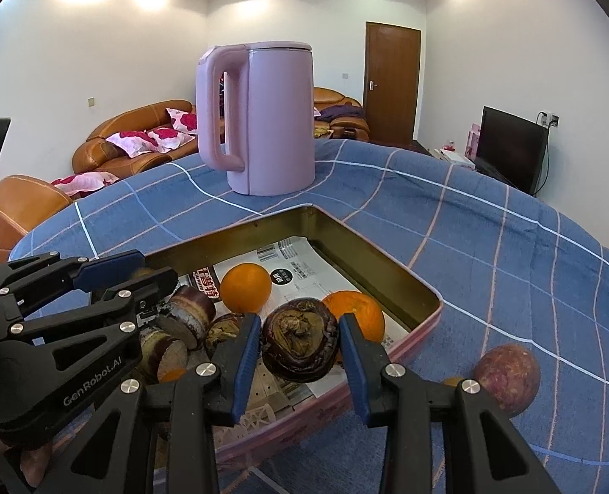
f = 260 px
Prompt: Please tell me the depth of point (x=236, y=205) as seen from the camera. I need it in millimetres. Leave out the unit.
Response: 324

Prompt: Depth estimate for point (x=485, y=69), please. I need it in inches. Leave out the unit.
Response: 57.7

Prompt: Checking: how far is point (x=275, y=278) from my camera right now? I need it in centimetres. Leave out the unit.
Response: 21.5

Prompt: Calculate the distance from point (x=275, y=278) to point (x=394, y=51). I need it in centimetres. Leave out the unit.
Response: 433.6

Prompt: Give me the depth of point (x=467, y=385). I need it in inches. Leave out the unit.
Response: 2.4

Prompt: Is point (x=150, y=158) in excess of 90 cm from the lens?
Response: Yes.

